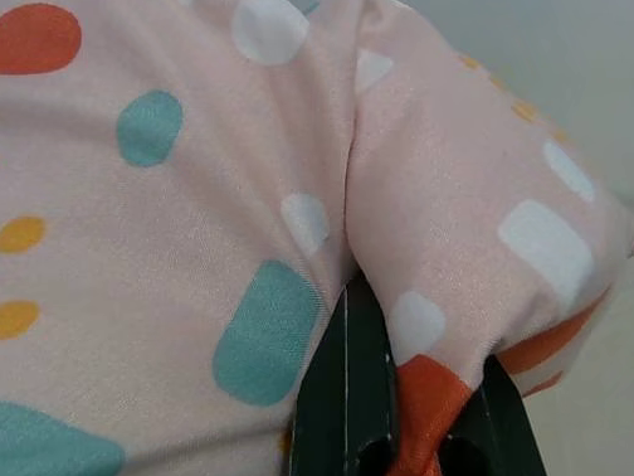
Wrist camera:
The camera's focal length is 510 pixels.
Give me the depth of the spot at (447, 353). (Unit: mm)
about 70mm
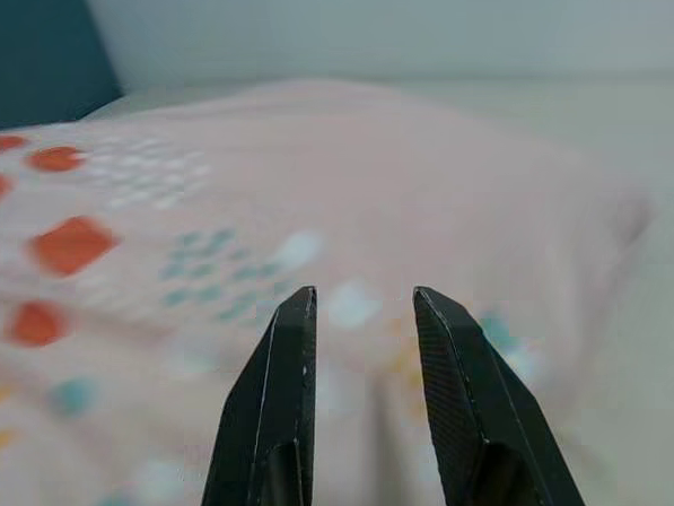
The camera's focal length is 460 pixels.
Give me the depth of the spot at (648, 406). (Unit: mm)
about 276mm
